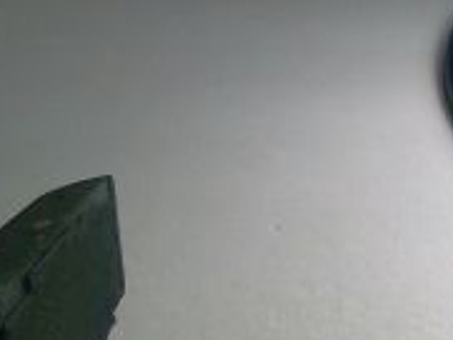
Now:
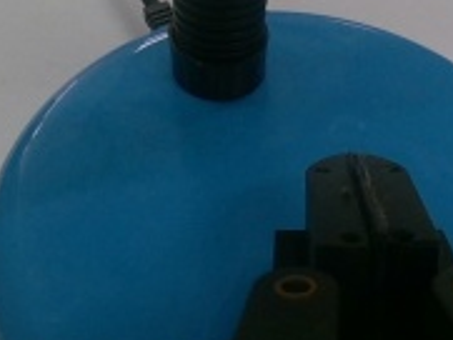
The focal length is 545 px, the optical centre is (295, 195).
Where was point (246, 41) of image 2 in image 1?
out of view
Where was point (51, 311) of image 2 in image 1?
out of view
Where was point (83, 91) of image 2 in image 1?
out of view
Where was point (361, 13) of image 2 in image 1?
out of view
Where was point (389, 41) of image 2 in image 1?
out of view
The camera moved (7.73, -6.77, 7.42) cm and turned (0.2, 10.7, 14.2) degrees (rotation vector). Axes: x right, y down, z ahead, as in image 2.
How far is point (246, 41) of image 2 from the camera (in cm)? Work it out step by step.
Same point in image 1: out of view, so can't triangulate
Depth ≈ 12.7 cm
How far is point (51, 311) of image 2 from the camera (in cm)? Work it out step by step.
Same point in image 1: out of view, so can't triangulate
Depth ≈ 10.2 cm
